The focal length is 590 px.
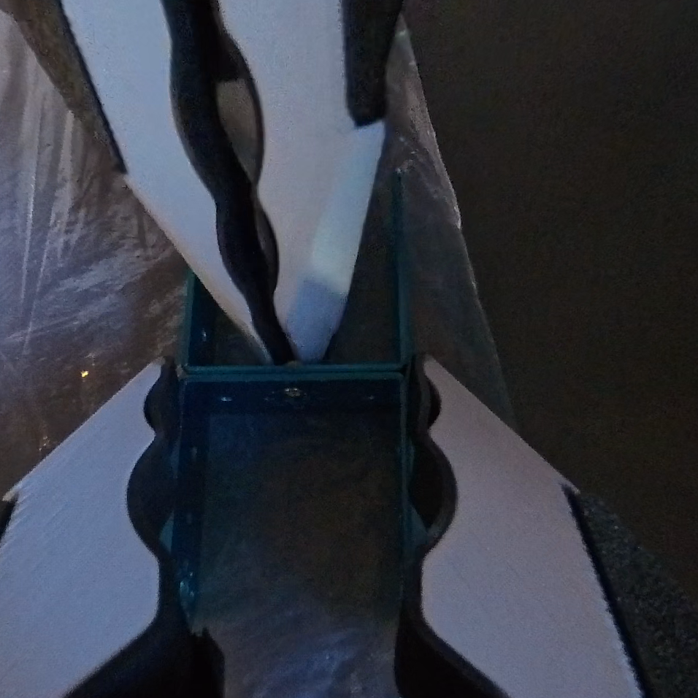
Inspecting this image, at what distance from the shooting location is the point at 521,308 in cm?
17.6

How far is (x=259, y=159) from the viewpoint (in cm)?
12.5

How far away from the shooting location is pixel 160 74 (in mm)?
125

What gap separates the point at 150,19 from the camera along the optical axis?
0.122m

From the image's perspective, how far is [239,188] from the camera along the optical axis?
5.59 inches

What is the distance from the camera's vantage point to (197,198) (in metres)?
0.134

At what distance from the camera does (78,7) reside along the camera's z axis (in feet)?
0.411
